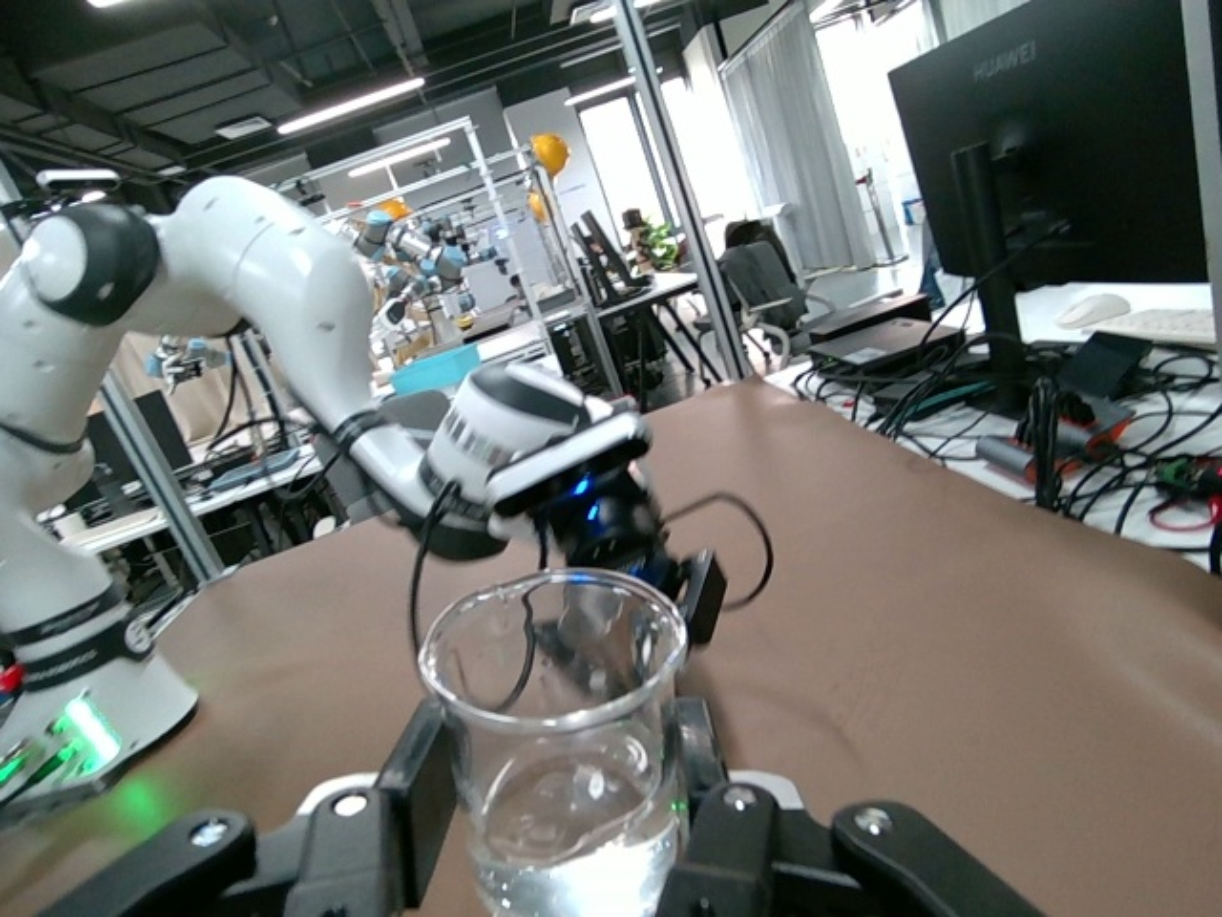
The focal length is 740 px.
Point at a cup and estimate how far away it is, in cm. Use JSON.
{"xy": [548, 667], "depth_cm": 17.0}
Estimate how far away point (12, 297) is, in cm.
69.4
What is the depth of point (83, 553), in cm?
82.6
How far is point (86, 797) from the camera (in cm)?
79.5
